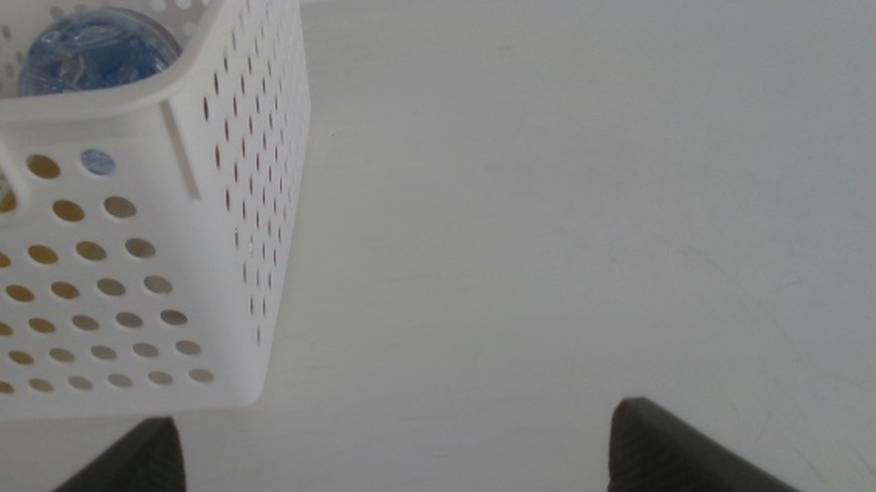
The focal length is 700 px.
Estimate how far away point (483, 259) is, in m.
0.322
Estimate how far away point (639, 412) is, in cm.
10.7
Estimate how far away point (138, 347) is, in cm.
24.7
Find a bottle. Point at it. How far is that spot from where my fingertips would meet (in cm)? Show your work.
Where the fingertips would meet: at (410, 449), depth ~ 11.9 cm
Bottle: at (104, 47), depth ~ 31.3 cm
Ahead = object depth - fingertip depth = 31.3 - 11.9 = 19.4 cm
Right of the fingertips ~ -13.0 cm
Down from the fingertips ~ -13.3 cm
Distance = sqrt(ahead**2 + right**2 + down**2) = sqrt(19.4**2 + (-13.0)**2 + (-13.3)**2) = 26.9 cm
